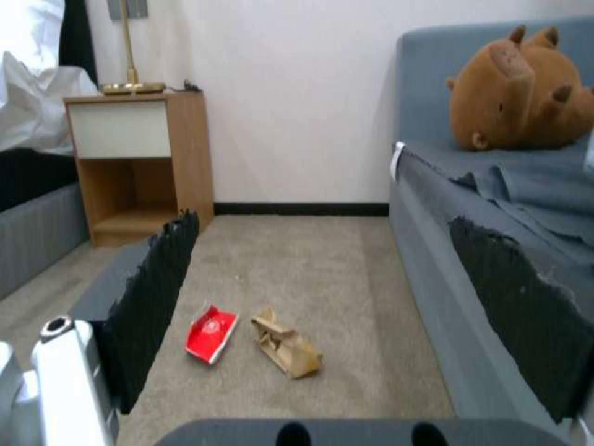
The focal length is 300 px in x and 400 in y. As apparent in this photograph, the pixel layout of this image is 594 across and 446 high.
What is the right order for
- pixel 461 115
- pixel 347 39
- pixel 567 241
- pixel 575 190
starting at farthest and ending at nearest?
pixel 347 39, pixel 461 115, pixel 575 190, pixel 567 241

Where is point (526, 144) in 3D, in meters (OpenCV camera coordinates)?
(0.580, -0.153, 0.755)

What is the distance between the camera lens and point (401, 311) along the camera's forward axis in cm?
81.5

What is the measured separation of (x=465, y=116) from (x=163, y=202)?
123.9 centimetres

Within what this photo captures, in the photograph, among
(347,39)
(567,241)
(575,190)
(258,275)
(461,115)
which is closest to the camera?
(567,241)

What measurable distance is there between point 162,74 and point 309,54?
669 millimetres

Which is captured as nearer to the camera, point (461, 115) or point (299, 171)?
point (461, 115)

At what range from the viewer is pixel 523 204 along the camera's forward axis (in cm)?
45.3

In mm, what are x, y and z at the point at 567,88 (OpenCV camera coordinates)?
(633, -238, 699)

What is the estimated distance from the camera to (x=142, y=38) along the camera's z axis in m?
1.34

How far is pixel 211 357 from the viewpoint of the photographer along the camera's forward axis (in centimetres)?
66.2

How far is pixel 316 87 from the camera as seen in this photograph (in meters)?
1.28

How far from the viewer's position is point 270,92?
130.8 centimetres

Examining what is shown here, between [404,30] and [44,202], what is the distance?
55.95 inches

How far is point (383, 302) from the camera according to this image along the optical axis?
849mm

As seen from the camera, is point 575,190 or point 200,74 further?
point 200,74

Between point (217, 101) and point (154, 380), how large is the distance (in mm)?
966

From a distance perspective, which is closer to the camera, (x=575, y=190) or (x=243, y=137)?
(x=575, y=190)

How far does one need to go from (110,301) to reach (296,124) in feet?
4.26

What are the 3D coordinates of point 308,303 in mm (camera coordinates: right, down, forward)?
(32, 170, 860)

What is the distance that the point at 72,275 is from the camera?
1.01m

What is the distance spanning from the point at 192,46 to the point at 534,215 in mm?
1324

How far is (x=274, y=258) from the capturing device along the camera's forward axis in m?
1.08
